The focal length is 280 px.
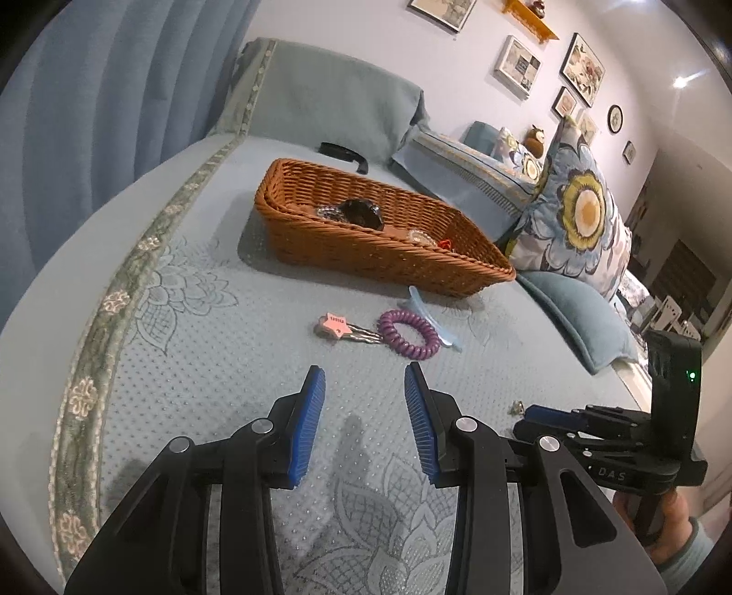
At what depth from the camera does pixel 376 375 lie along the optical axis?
19.4 centimetres

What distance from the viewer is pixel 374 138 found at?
1035mm

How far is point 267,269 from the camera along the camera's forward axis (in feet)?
0.791

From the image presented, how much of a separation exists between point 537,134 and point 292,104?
1460mm

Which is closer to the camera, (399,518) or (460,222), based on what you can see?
(399,518)

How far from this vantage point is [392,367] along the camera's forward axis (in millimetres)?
205

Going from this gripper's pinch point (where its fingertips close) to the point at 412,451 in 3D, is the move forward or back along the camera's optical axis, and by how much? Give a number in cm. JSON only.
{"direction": "forward", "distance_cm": 2.4}

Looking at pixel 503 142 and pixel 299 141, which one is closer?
pixel 299 141

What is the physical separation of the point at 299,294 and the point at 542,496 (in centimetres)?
21.7

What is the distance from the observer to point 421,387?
10.1cm

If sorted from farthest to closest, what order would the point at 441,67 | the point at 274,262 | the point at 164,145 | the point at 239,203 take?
the point at 441,67 > the point at 164,145 > the point at 239,203 > the point at 274,262

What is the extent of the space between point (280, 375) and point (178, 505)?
124mm

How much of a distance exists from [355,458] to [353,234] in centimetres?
16.1

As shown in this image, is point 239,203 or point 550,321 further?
point 550,321

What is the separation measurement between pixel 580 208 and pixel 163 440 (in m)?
0.704

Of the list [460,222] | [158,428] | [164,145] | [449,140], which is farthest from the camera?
[449,140]

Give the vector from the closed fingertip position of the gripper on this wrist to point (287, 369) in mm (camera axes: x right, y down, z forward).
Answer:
(-49, 7, 41)

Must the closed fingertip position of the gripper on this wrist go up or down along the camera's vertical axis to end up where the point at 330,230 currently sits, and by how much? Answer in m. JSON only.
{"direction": "up", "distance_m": 0.091}

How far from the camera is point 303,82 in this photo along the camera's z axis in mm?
831

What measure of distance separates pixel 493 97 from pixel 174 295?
68.67 inches

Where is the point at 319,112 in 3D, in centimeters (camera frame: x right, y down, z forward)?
(-18.1, -74.8, 91.6)

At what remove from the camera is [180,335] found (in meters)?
0.157

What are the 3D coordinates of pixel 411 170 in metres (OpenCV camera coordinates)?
(0.174, -0.502, 0.973)

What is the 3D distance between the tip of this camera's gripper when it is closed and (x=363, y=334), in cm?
8.8

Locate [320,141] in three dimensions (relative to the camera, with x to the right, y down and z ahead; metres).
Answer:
(-0.176, -0.640, 0.974)

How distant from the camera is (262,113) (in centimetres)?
84.5

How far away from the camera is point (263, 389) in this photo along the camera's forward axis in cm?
15.3
